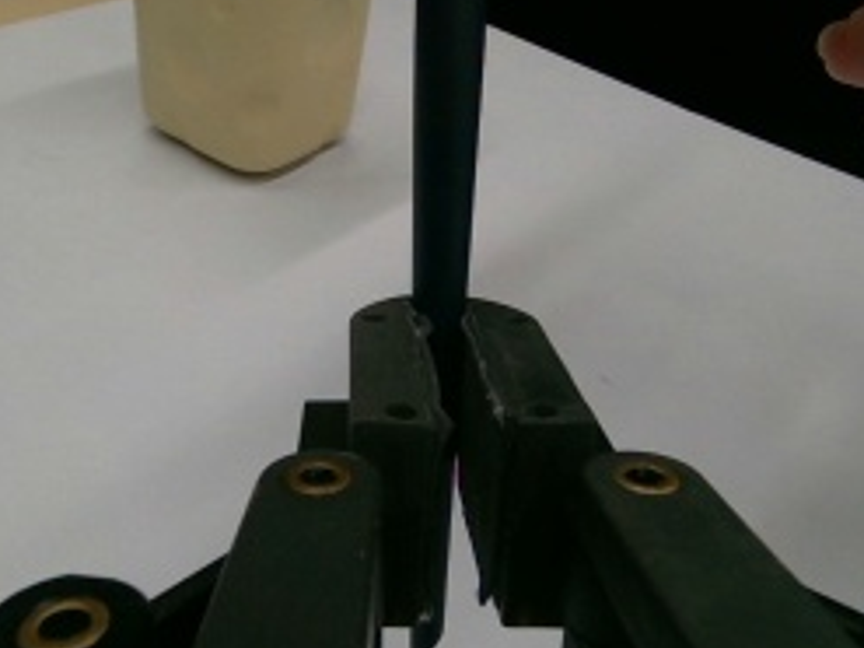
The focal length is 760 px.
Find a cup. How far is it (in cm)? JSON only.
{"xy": [250, 50], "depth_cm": 30.0}
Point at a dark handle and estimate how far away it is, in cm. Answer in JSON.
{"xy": [449, 155], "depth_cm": 8.4}
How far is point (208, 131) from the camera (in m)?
0.335
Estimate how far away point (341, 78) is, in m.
0.347
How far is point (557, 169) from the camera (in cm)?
40.2
